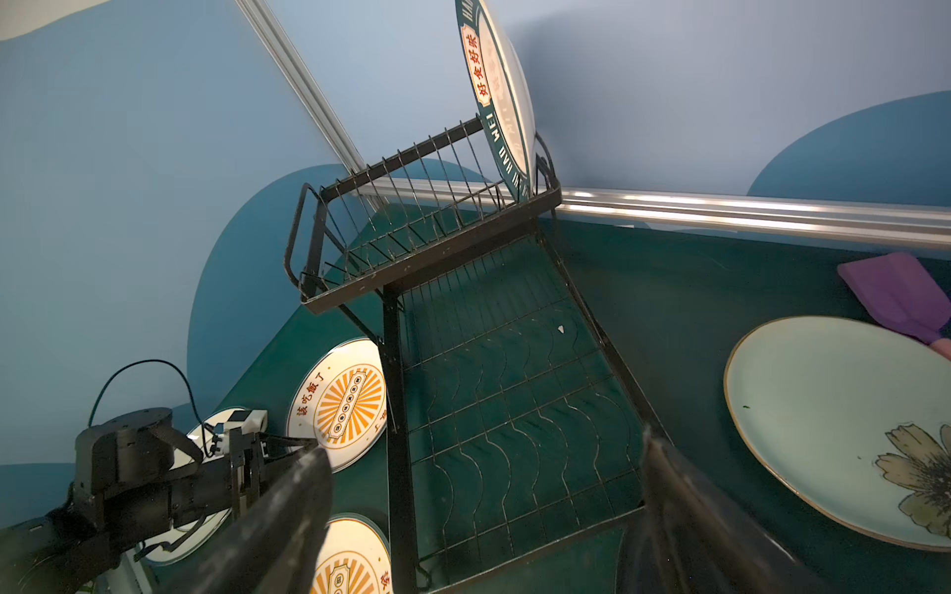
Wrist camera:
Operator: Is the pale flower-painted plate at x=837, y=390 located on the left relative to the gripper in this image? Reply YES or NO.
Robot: NO
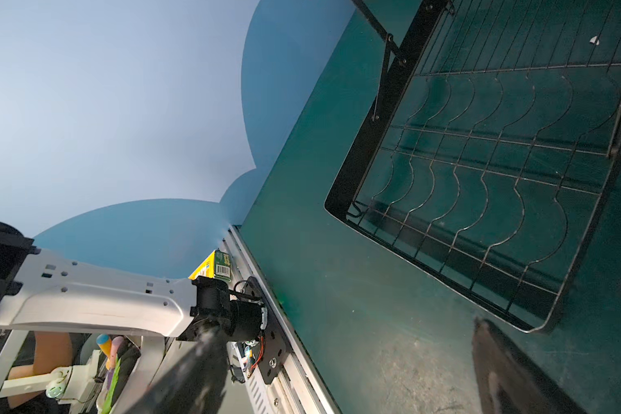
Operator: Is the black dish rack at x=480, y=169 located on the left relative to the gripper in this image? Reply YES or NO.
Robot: NO
